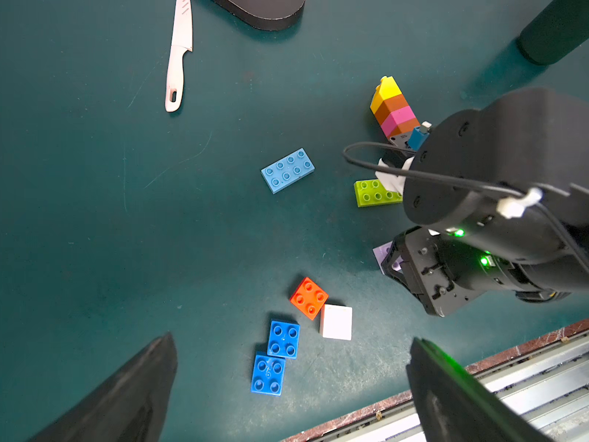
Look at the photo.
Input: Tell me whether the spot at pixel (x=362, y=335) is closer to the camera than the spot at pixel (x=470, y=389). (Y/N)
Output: N.
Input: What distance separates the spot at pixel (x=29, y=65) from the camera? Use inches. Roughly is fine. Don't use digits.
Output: Twelve inches.
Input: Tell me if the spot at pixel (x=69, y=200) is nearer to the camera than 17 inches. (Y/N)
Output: Y.
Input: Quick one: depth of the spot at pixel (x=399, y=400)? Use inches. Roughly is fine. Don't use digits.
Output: Eleven inches.
